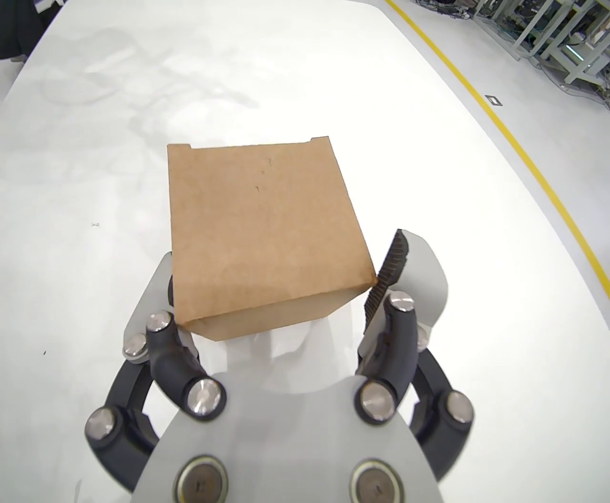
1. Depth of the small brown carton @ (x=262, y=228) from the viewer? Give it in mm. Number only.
93
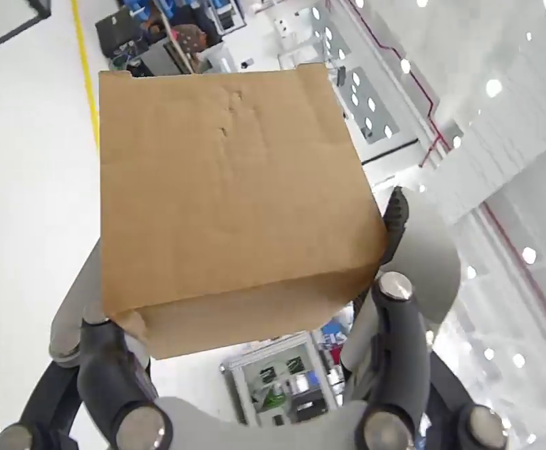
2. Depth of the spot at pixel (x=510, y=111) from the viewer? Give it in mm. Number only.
4304
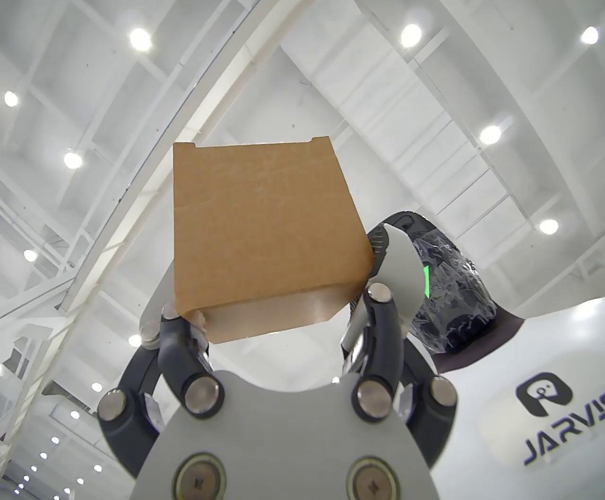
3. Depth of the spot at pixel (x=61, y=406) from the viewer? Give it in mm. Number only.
6136
